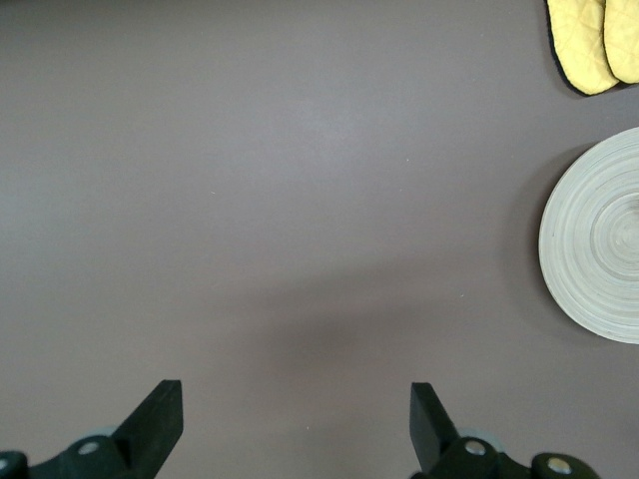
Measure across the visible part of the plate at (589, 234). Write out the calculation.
True size ≈ 25.4 cm
Edge pixels: (589, 150), (589, 329)
Size in the image = 329 − 150 = 179 px
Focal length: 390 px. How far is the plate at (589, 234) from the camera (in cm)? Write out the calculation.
Distance from the camera = focal length × true size / size in the image = 390 × 25.4 / 179 = 55.3 cm
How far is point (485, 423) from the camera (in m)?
0.591
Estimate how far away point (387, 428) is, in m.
0.596
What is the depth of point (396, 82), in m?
0.529
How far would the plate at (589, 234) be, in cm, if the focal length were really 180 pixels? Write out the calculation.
Distance from the camera = focal length × true size / size in the image = 180 × 25.4 / 179 = 25.5 cm
